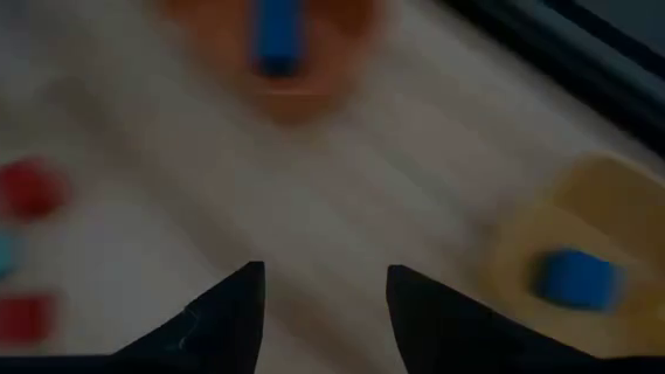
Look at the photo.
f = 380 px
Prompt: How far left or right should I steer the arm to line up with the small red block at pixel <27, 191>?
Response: Left 0.186 m.

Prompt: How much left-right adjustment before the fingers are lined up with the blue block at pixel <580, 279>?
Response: Right 0.160 m.

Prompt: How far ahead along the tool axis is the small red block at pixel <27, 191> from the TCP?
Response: Approximately 0.142 m.

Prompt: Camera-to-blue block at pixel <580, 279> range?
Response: Approximately 0.225 m.

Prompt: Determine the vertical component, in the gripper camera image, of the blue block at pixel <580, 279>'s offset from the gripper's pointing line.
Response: Down 0.061 m.

